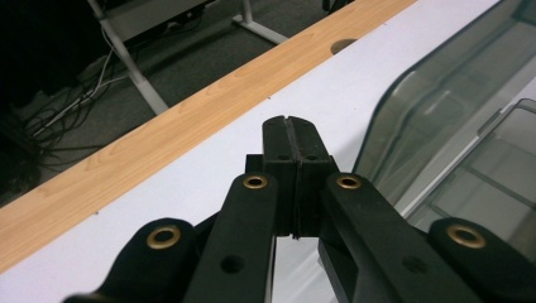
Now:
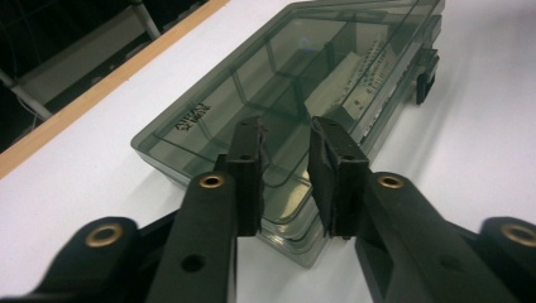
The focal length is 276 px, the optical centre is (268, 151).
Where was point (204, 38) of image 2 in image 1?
[360, 67]
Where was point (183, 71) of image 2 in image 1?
[339, 112]
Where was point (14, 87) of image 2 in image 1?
[102, 20]
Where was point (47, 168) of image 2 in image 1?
[181, 196]
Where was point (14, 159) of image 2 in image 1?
[134, 153]
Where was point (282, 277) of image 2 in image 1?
out of view
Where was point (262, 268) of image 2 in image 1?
out of view
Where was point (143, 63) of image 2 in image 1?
[274, 69]
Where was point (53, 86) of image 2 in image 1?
[135, 25]
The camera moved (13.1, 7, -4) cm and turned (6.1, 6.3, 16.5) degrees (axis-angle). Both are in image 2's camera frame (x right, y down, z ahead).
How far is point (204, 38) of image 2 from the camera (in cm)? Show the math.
In image 1: (360, 67)
Lens distortion: small
Without the rotation = (360, 67) rotated by (-6.1, -6.3, -16.5) degrees = (304, 82)
Disparity in x = 304 - 204 = 100 px
Pixels from centre = 304 - 268 = 36 px
Depth = (focal length * move right - pixels from centre * move ahead) / disparity = (276 * 13.1 - 36 * (-4)) / 100 = (3615.6 - (-144)) / 100 = 3759.6 / 100 = 37.6 cm
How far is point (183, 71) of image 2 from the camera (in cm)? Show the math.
In image 1: (339, 112)
Lens distortion: small
Without the rotation = (339, 112) rotated by (-6.1, -6.3, -16.5) degrees = (298, 128)
Disparity in x = 298 - 183 = 115 px
Pixels from centre = 298 - 268 = 30 px
Depth = (focal length * move right - pixels from centre * move ahead) / disparity = (276 * 13.1 - 30 * (-4)) / 115 = (3615.6 - (-120)) / 115 = 3735.6 / 115 = 32.5 cm
